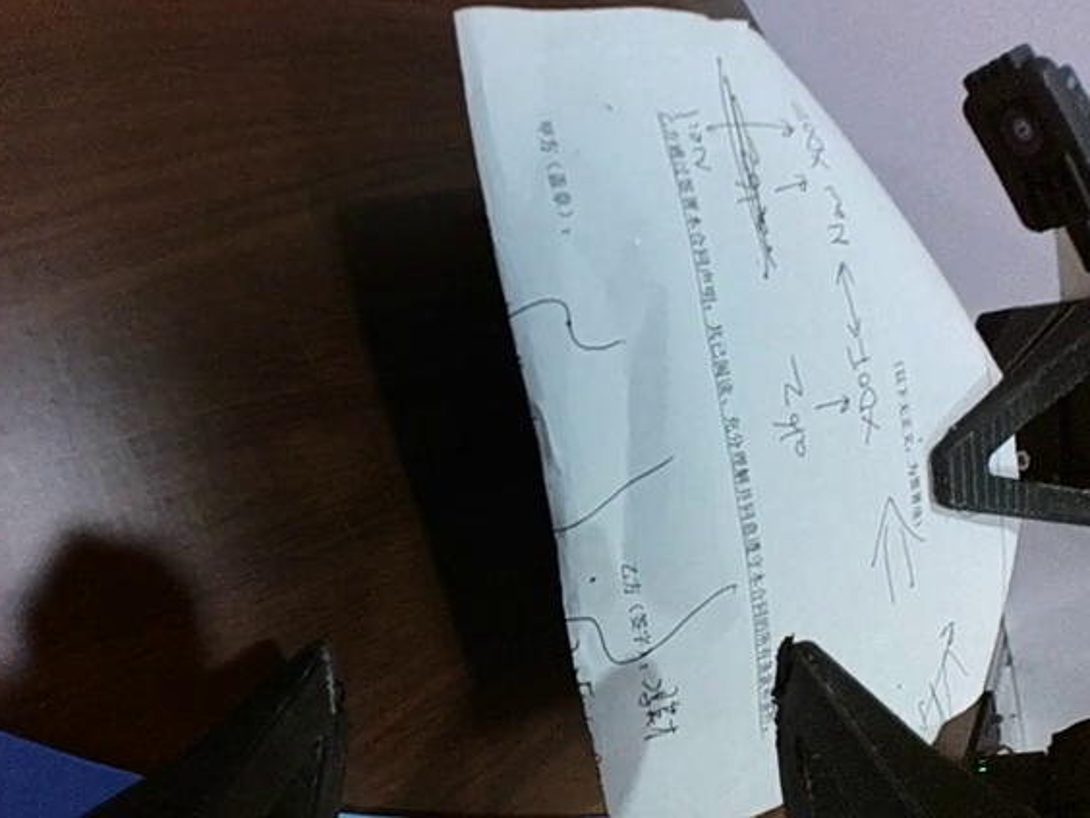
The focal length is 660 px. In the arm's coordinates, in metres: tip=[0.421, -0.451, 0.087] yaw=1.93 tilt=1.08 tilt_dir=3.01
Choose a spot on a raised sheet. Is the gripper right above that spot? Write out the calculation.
Raised sheet: at (758, 374)
Where the gripper would land: (374, 663)
Gap right in the picture: about 0.043 m
Gap up in the picture: about 0.060 m
Picture right, in the arm's axes = (cos(yaw), sin(yaw)) = (cos(1.93), sin(1.93)) = (-0.352, 0.936)
Picture up, in the arm's axes = (-sin(yaw), cos(yaw)) = (-0.936, -0.352)
Move = gap right * picture right + gap up * picture up = 0.043 * (-0.352, 0.936) + 0.060 * (-0.936, -0.352) = (-0.071, 0.019) m
Goal = tip + move = (0.421, -0.451) + (-0.071, 0.019) = (0.350, -0.432) m
Distance to move = sqrt((-0.071)^2 + 0.019^2) = 0.073 m
Lined up (within 0.02 m)? 0.073 >= 0.02, so no
